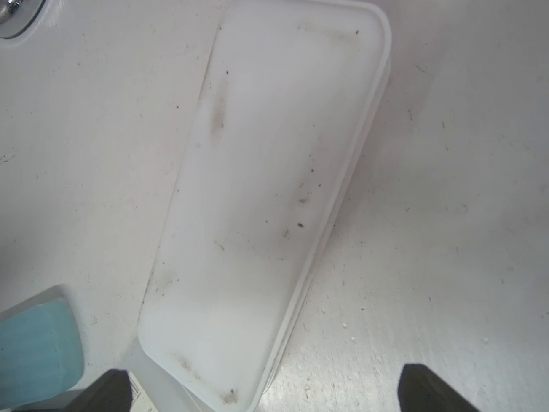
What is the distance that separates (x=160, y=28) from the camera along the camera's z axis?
19.9 centimetres

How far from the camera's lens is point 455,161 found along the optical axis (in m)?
0.147

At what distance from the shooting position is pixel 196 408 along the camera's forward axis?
6.63 inches

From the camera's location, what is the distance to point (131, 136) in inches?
8.15

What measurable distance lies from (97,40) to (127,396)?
0.815ft

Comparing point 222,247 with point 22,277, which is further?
point 22,277

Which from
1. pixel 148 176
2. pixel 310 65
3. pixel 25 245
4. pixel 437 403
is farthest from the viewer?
pixel 25 245

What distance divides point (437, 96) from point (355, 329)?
0.116 meters

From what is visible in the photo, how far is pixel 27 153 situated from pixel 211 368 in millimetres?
264

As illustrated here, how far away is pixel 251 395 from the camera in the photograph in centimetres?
14.5

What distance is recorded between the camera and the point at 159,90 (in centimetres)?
19.9

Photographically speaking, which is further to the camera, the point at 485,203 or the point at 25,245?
the point at 25,245

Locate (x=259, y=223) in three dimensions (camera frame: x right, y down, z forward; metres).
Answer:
(-0.008, 0.008, 0.144)

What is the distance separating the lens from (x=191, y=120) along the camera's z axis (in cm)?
19.1

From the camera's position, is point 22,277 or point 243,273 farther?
point 22,277

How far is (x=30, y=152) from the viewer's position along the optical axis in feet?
0.808

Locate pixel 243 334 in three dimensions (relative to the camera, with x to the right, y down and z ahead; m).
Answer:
(-0.017, 0.062, 0.146)

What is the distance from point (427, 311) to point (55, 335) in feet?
0.867

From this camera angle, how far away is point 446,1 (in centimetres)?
14.8

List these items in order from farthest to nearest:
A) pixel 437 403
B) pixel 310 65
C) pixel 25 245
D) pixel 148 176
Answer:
1. pixel 25 245
2. pixel 148 176
3. pixel 310 65
4. pixel 437 403

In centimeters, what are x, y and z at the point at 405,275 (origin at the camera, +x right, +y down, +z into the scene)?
(6.4, 3.3, 15.2)

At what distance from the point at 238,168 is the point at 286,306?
69mm

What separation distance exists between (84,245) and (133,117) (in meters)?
0.112
